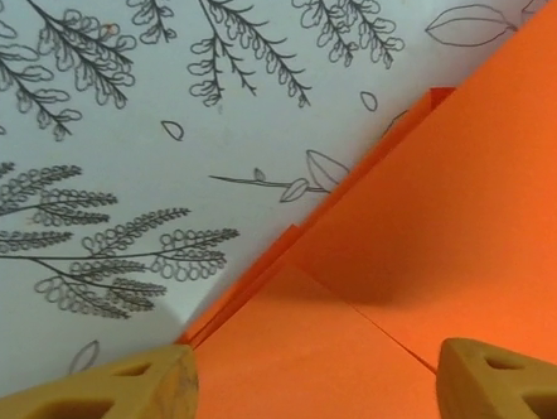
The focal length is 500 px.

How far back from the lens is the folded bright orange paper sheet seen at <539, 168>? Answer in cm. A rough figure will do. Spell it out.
Ten centimetres.
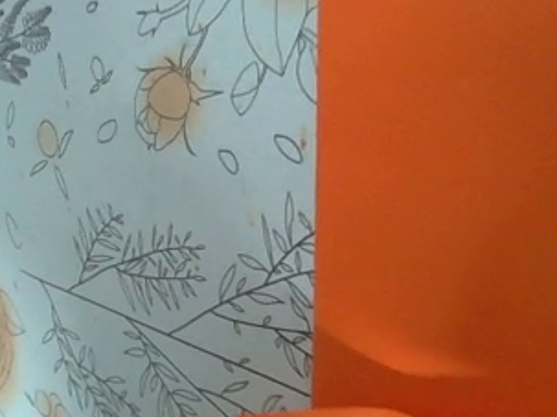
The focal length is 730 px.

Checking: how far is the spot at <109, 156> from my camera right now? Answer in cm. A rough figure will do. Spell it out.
Seventeen centimetres.
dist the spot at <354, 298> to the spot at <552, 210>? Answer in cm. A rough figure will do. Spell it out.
Four centimetres.
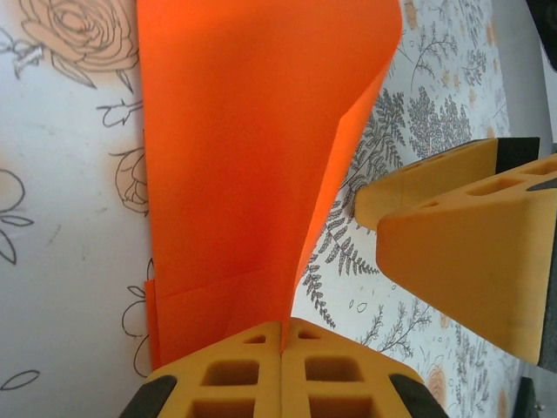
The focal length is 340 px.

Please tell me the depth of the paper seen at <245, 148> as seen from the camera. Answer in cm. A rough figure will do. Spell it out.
Ten centimetres.
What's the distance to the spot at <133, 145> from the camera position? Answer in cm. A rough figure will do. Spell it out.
Nine centimetres.
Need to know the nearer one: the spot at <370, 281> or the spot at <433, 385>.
The spot at <370, 281>.
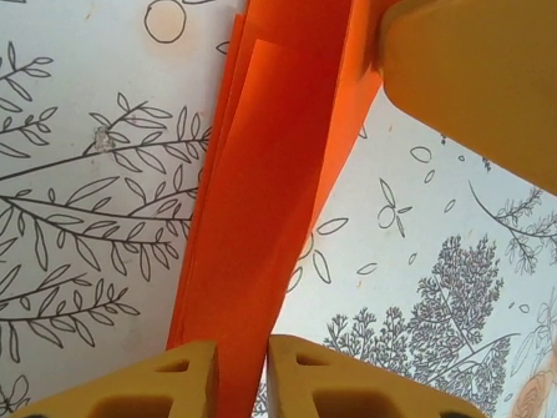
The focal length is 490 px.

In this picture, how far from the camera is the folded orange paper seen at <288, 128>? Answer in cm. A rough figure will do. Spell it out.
Ten centimetres.
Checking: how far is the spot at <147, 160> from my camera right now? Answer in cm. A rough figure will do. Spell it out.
Nine centimetres.
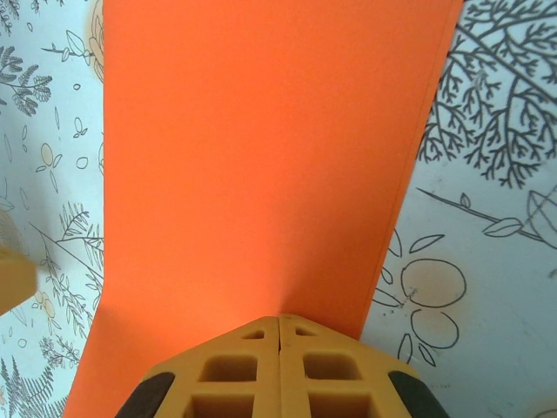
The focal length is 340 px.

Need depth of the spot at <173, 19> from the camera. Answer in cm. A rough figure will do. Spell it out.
Nine centimetres.
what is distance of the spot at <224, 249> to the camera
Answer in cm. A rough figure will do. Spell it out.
Ten centimetres.
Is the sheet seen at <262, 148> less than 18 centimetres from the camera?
Yes.
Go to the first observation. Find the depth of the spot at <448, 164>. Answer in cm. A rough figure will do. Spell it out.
Ten centimetres.
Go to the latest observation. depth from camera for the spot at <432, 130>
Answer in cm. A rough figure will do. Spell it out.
Seven centimetres.
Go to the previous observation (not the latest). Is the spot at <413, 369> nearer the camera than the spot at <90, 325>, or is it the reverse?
The spot at <90, 325>.
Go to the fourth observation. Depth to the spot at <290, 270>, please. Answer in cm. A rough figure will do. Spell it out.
Eleven centimetres.
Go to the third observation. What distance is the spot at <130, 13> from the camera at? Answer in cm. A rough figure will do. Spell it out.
Nine centimetres.
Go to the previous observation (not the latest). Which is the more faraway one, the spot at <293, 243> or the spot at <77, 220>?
The spot at <293, 243>.
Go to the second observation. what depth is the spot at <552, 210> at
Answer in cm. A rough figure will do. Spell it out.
Ten centimetres.
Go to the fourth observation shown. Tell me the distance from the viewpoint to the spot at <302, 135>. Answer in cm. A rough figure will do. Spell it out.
Ten centimetres.
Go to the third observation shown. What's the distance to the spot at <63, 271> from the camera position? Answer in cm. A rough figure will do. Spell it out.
Seven centimetres.
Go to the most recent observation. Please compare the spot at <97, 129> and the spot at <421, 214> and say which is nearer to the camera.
The spot at <421, 214>.
